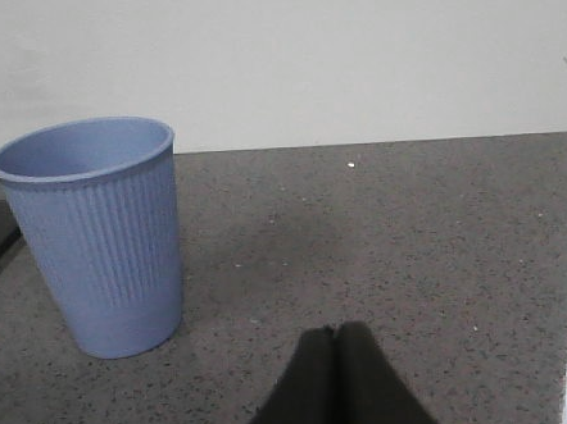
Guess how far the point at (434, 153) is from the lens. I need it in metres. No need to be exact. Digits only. 0.53
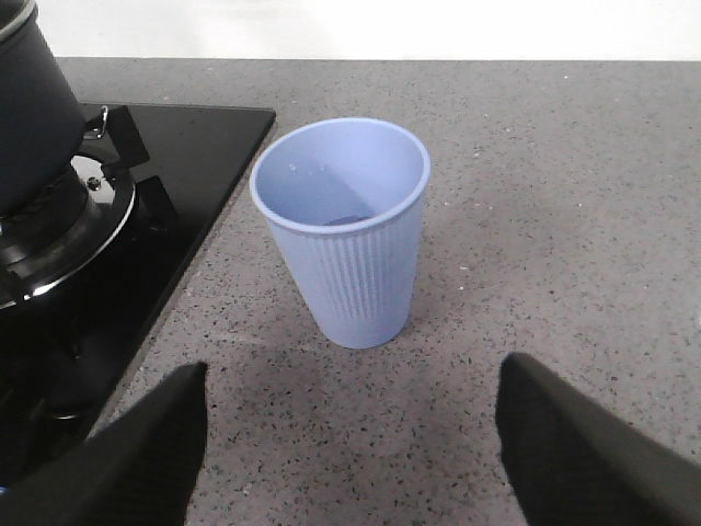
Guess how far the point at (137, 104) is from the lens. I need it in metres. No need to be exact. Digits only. 0.51
